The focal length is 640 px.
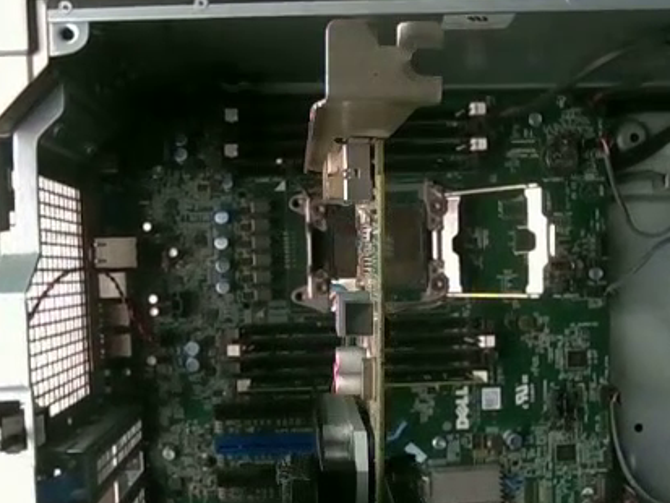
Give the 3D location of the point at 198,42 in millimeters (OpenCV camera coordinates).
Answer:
(-59, -90, 279)

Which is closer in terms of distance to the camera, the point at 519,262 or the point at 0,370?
the point at 0,370

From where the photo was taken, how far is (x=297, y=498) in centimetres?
12.2

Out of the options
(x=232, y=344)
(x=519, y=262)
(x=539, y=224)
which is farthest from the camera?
(x=519, y=262)

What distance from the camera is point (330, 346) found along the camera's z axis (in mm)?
381

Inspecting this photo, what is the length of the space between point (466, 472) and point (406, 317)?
101 mm

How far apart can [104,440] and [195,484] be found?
10.1 centimetres

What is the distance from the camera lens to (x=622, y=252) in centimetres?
40.3

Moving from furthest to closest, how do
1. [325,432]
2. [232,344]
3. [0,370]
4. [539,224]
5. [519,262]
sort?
[519,262] → [232,344] → [539,224] → [0,370] → [325,432]

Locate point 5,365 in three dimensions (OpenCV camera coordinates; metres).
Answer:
(-0.122, 0.042, 0.229)

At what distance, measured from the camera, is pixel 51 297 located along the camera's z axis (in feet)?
0.96

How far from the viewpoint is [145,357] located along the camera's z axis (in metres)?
0.37

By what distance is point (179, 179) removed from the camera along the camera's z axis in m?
0.38

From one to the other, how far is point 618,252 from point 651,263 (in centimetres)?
2.6

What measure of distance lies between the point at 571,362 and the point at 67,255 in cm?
29.8

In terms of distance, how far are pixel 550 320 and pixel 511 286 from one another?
0.03 metres

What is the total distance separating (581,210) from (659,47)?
0.365ft

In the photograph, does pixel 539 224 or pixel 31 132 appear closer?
pixel 31 132

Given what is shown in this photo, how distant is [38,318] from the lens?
27.6 centimetres

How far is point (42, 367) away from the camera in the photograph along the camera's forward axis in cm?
28.0

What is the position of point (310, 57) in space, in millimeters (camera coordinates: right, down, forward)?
(-12, -94, 317)

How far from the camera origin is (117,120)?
0.33 m

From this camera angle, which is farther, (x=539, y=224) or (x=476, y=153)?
(x=476, y=153)
